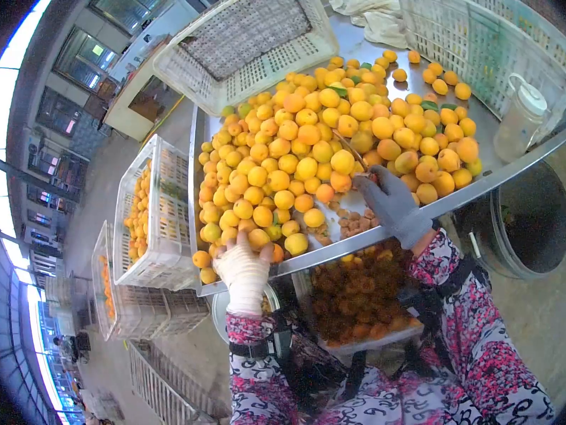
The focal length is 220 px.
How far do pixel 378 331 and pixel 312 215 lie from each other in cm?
33.1

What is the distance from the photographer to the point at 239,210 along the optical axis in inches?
17.34

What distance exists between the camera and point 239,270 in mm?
354

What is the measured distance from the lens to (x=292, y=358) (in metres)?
0.32

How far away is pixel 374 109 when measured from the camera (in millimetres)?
373

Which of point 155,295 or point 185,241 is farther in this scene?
point 155,295

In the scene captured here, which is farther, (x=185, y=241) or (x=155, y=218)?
(x=185, y=241)

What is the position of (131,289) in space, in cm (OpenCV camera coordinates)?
(-62.3, 30.7, 68.4)

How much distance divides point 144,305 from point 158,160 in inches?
22.25

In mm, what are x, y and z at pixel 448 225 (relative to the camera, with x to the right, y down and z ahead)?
(579, 45, 599)

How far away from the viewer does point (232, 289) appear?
1.121 ft

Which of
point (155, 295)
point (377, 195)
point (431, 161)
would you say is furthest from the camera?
point (155, 295)

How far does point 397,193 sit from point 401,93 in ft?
1.25

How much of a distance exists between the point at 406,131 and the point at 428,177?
98mm

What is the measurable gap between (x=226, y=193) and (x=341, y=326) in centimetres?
42.6

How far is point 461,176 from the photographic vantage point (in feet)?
0.97

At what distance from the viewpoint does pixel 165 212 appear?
619mm

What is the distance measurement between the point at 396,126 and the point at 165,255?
2.170ft

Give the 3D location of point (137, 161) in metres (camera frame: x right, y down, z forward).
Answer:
(-0.626, -0.218, 0.757)

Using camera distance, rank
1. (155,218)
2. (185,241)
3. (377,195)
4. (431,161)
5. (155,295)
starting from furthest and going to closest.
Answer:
(155,295), (185,241), (155,218), (431,161), (377,195)

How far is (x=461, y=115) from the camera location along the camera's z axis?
0.32 metres

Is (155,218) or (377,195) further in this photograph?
(155,218)

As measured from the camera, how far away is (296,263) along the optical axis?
387 mm
